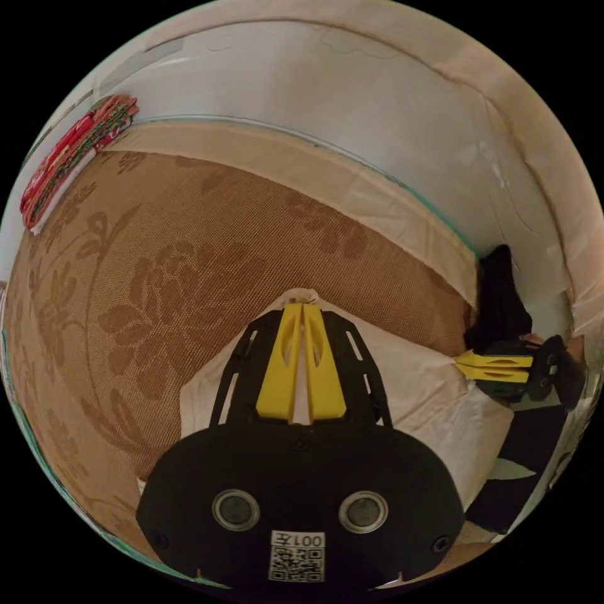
The image puts the brown floral mat at pixel [157, 251] at a depth of 18.2 cm.
Seen from the camera, of the surface at [233, 311] and the surface at [267, 224] the further one is the surface at [267, 224].
Of the surface at [225, 354] and the t-shirt at pixel [409, 384], the camera is farther from the t-shirt at pixel [409, 384].
The surface at [409, 263] is at a depth of 26.2 cm.
From where the picture was taken, the surface at [217, 262] is about 19.7 cm away.
The estimated depth of the surface at [310, 160] from the camera is 27.1 cm.
The surface at [247, 226] appears at a camera distance of 21.5 cm.
